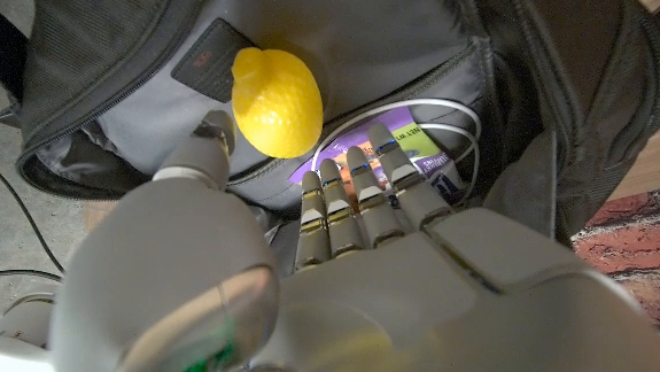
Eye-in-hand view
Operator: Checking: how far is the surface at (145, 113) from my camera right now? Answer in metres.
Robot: 0.181 m
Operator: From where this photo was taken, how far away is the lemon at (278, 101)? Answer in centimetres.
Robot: 15.1 cm
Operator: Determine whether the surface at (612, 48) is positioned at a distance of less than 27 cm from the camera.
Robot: yes
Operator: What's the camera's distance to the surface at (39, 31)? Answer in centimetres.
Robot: 12.2 cm
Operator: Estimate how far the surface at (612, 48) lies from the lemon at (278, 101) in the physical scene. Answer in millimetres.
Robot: 159 mm
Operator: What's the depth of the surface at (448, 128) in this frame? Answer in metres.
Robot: 0.222 m
